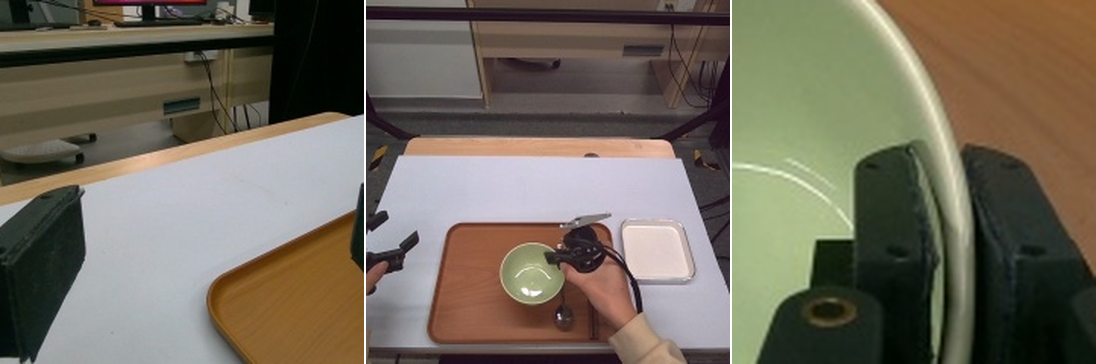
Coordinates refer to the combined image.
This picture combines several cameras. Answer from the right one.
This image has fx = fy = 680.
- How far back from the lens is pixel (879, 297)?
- Approximately 77 mm.
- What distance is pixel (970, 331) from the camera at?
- Approximately 83 mm.
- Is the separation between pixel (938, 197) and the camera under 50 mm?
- No.
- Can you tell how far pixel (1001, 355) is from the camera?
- Approximately 80 mm.
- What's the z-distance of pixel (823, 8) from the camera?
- Approximately 120 mm.
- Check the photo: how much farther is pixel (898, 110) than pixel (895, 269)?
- Approximately 34 mm.
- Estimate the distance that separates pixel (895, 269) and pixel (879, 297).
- Approximately 4 mm.
